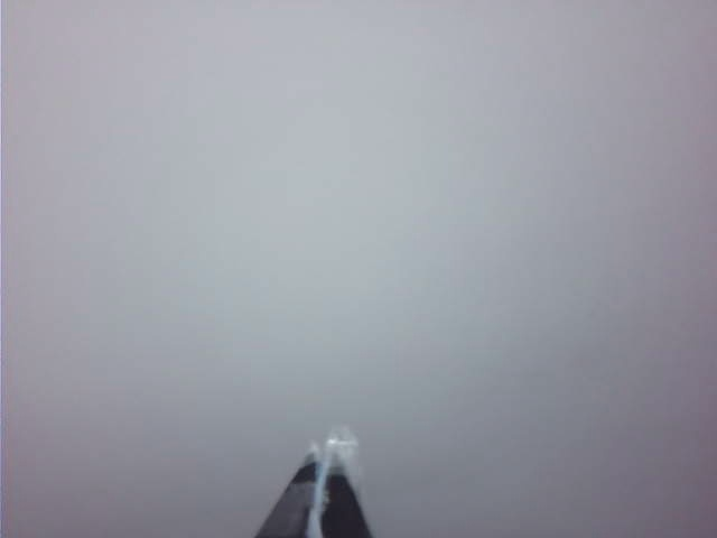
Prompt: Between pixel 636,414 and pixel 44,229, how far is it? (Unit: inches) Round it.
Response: 17 in.

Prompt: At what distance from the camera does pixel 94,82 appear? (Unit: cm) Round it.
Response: 35 cm.

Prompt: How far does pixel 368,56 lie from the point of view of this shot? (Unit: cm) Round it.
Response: 34 cm.

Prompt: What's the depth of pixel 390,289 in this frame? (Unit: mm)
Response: 349 mm.

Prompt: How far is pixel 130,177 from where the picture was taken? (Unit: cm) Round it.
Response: 35 cm.

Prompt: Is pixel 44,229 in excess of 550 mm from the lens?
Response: No.

